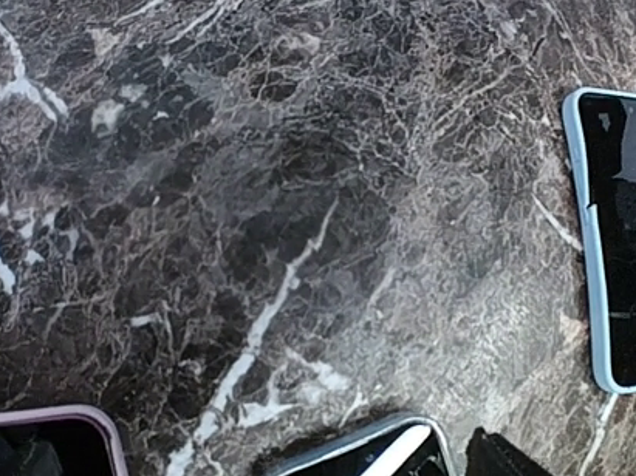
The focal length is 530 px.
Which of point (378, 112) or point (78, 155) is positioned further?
point (378, 112)

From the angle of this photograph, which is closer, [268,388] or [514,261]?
[268,388]

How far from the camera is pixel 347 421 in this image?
0.198 metres

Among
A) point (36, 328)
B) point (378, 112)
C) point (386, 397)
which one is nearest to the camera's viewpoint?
point (36, 328)

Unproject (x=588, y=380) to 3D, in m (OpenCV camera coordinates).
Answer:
(0.129, 0.069, 0.226)

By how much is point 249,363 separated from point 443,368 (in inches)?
3.09

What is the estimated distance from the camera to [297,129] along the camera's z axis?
0.700ft

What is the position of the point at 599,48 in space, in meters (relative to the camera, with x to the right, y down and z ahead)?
(0.167, -0.105, 0.266)

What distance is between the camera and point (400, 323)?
209 millimetres

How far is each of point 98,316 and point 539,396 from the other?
0.616ft

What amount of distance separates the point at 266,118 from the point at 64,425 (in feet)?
0.465

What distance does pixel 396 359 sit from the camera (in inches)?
8.12

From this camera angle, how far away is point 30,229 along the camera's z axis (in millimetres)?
182

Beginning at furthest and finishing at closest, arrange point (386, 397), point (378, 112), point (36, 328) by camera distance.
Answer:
point (378, 112) → point (386, 397) → point (36, 328)

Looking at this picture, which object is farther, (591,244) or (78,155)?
(591,244)

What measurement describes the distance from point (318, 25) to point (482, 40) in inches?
3.35

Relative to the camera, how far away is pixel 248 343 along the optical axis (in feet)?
0.637

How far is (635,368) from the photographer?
220 mm

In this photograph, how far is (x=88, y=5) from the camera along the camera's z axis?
0.663 ft

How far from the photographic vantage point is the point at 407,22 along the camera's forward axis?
236 millimetres

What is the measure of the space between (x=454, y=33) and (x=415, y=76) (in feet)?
0.120

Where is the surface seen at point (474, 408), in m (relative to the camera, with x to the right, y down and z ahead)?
(0.066, 0.072, 0.210)

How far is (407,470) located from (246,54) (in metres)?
0.180
